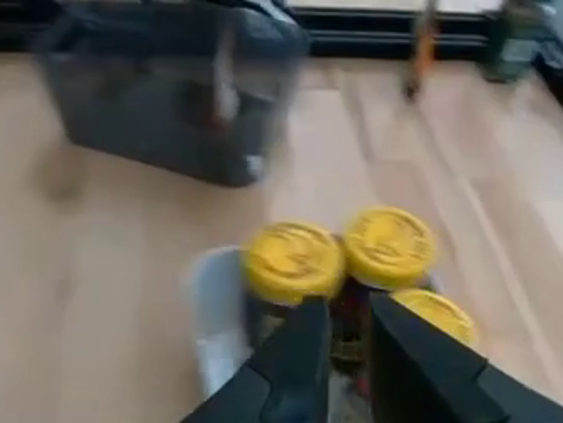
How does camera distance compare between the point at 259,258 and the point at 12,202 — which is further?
the point at 12,202

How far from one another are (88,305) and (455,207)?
0.999 feet

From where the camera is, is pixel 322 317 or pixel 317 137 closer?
pixel 322 317

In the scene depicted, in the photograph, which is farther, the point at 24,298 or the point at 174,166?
the point at 174,166

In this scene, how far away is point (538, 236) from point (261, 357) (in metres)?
0.438

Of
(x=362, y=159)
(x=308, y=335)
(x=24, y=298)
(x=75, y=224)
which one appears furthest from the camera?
(x=362, y=159)

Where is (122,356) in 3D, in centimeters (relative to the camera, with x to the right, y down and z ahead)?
(-10.2, 9.3, 35.0)

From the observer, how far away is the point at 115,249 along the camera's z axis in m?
0.407

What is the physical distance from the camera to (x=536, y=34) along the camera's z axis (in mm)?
560

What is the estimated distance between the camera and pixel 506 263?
1.419ft

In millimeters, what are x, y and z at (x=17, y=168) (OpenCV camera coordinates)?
(-217, -35, 454)

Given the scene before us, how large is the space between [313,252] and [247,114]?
0.175 meters

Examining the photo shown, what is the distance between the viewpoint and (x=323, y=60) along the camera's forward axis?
0.608 meters

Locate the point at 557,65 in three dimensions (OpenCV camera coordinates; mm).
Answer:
(304, -161, 607)

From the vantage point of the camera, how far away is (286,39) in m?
0.442

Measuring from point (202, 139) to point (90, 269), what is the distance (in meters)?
0.130

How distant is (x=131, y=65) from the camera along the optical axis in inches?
16.53

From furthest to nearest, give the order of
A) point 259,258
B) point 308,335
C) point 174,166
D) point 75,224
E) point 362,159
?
1. point 362,159
2. point 174,166
3. point 75,224
4. point 259,258
5. point 308,335

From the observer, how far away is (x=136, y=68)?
418 mm

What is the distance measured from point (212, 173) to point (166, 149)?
0.137ft

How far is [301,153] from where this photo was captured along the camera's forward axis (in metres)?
0.500

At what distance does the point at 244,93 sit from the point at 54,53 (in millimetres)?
157

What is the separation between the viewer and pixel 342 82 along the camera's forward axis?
58.3 cm
